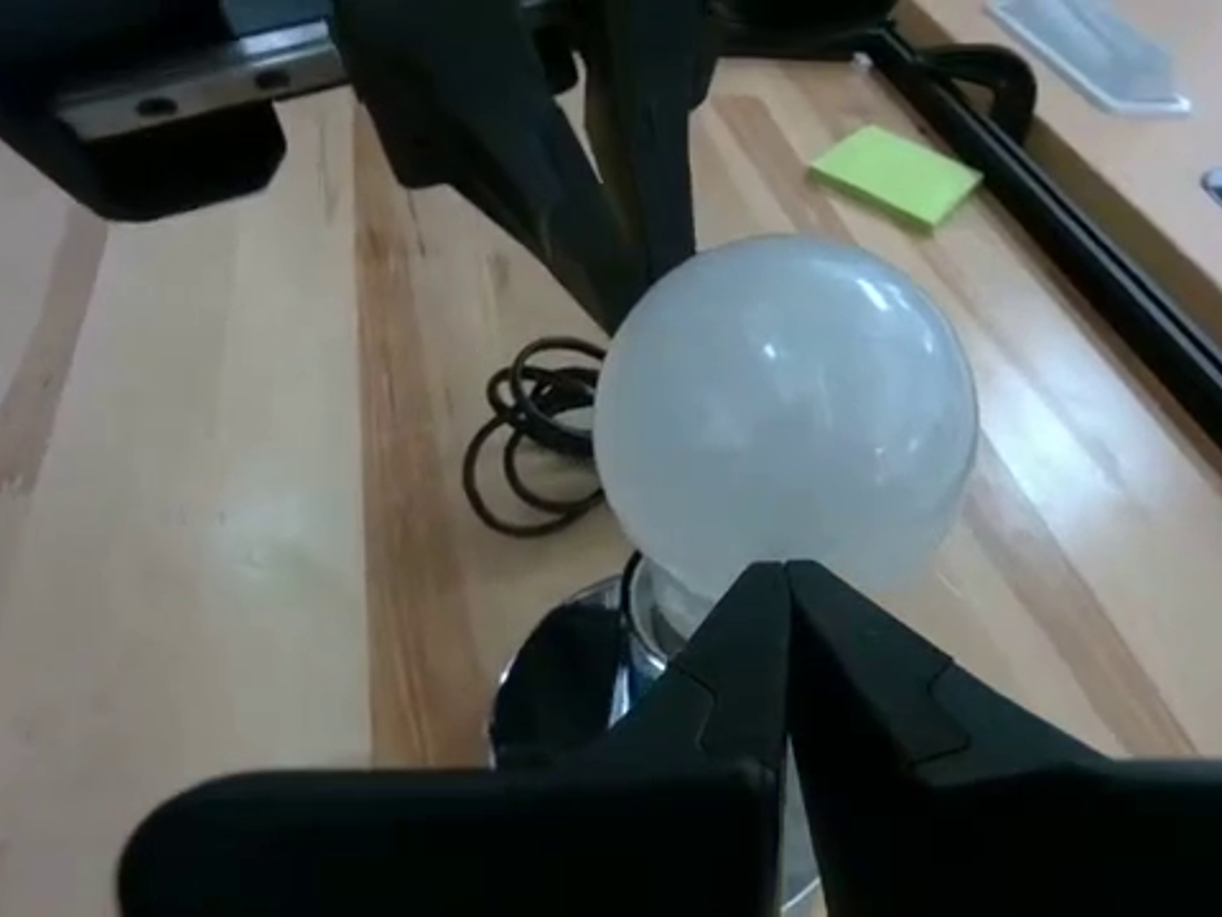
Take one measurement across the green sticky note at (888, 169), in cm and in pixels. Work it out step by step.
Physical size ≈ 7.6 cm
Edge pixels: (834, 145), (959, 202)
Size in the image = √((959 - 834)² + (202 - 145)²) = 137 px
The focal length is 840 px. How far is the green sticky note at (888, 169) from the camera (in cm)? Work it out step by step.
Distance = focal length · physical size / size in the image = 840 · 7.6 / 137 = 46.6 cm
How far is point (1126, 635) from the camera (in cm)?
27.6
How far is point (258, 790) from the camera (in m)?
0.035
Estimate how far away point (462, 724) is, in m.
0.220
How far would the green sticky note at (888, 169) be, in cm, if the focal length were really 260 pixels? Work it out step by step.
Distance = focal length · physical size / size in the image = 260 · 7.6 / 137 = 14.4 cm
